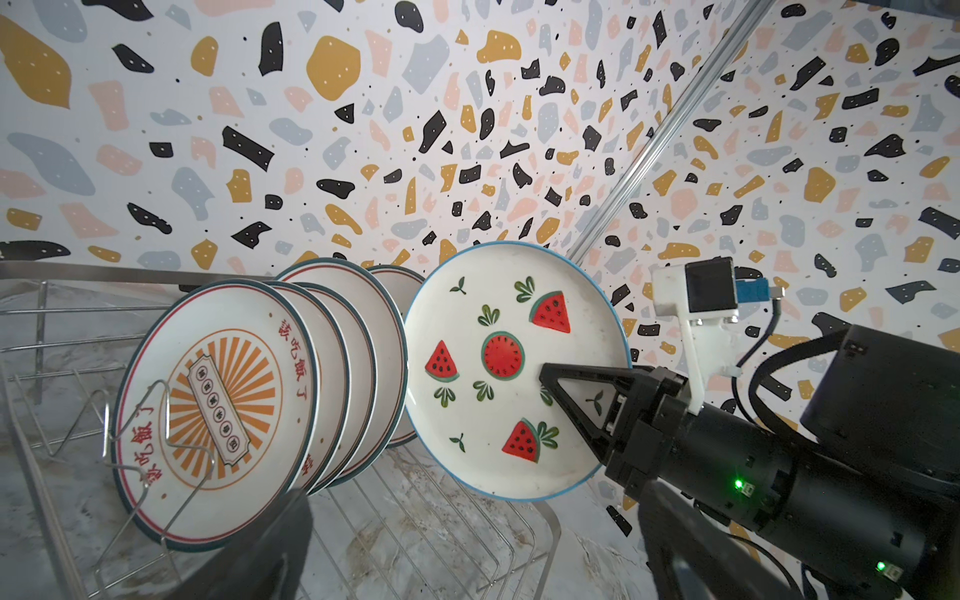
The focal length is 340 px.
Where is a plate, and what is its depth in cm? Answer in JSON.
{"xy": [508, 311], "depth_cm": 29.8}
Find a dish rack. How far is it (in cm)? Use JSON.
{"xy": [408, 536], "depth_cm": 37.0}
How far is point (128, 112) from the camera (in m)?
0.339
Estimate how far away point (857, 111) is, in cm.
59.0
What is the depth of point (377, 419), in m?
0.287
